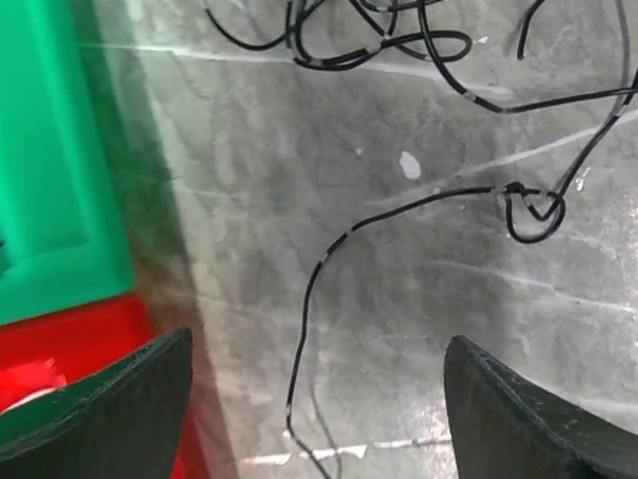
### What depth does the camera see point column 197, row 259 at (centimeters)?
About 18.6 centimeters

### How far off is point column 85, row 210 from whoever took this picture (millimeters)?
About 153 millimeters

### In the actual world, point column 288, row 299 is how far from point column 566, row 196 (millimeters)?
About 88 millimeters

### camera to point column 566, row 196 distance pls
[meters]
About 0.152 meters

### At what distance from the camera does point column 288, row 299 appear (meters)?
About 0.179 meters

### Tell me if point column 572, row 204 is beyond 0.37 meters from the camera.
No

